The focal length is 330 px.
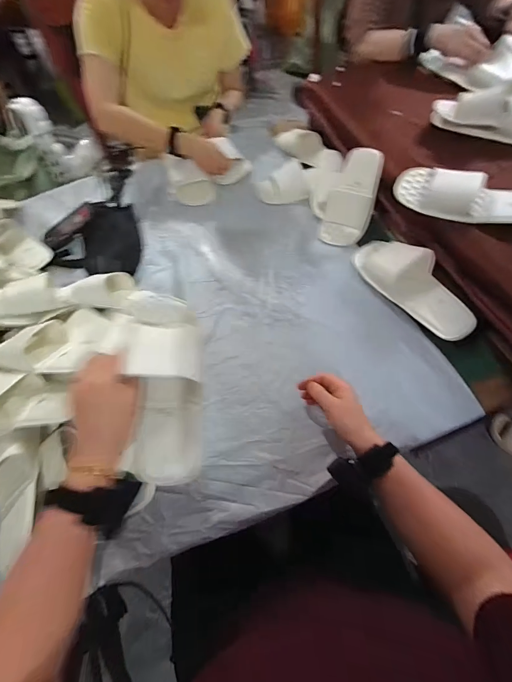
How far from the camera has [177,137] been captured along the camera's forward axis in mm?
783

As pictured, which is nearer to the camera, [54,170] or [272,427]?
[272,427]

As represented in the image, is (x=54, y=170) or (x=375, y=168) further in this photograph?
(x=54, y=170)

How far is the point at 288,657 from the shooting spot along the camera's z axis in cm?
48.8

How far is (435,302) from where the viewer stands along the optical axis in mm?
626

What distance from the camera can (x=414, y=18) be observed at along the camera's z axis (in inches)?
40.76

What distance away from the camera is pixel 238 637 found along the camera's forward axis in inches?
19.75

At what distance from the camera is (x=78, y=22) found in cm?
76.3

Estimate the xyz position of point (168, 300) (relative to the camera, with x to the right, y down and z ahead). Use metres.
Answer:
(-0.120, -0.056, 0.452)

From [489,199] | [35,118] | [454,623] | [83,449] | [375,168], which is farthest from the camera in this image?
[35,118]

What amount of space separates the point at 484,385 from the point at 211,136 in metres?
0.88

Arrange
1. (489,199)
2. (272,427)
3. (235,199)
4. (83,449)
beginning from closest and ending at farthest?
(83,449), (272,427), (489,199), (235,199)

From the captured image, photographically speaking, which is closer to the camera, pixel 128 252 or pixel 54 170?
pixel 128 252

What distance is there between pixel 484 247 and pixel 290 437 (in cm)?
51.6

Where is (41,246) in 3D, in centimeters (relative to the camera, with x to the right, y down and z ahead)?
(-49.6, -21.9, 76.3)

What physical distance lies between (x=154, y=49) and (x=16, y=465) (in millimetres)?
997

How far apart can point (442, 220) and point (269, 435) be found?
0.52 m

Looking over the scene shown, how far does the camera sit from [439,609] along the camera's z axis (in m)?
0.42

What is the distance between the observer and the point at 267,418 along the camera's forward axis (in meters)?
0.57

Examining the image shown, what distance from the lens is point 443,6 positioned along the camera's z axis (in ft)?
3.33

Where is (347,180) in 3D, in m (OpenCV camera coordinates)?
(0.215, -0.378, 0.778)

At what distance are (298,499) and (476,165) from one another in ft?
2.58

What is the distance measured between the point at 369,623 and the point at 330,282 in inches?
22.55
